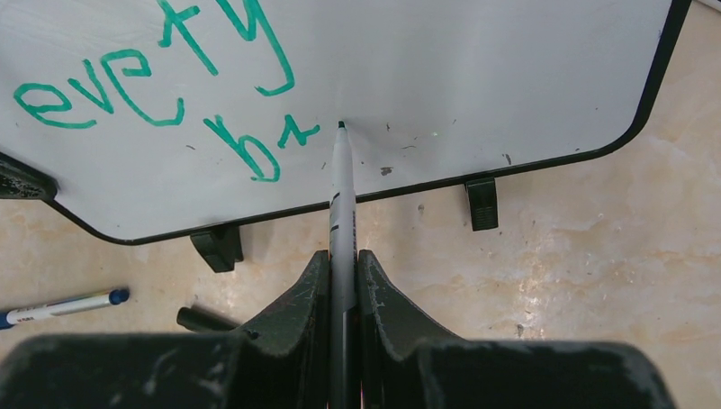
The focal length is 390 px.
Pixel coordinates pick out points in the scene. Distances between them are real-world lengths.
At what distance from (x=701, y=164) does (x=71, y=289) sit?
399mm

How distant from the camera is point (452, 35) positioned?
14.2cm

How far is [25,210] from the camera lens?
286mm

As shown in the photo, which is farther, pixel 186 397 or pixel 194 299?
pixel 194 299

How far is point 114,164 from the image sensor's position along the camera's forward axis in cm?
18.9

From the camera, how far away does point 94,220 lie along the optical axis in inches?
8.74

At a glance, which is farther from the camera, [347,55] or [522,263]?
[522,263]

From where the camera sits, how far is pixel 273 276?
245 millimetres

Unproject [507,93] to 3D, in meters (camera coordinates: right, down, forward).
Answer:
(0.061, -0.046, 0.162)

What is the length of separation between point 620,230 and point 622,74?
86mm

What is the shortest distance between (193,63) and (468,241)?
6.37 inches

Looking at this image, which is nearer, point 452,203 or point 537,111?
point 537,111

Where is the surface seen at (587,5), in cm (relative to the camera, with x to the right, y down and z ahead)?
(7.9, -6.9, 13.5)

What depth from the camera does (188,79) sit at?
0.155 metres

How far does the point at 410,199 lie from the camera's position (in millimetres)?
226

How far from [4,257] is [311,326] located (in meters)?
0.339

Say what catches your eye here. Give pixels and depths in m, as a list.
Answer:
- grey marker (340,193): 0.148 m

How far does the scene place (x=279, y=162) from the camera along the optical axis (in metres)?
0.192
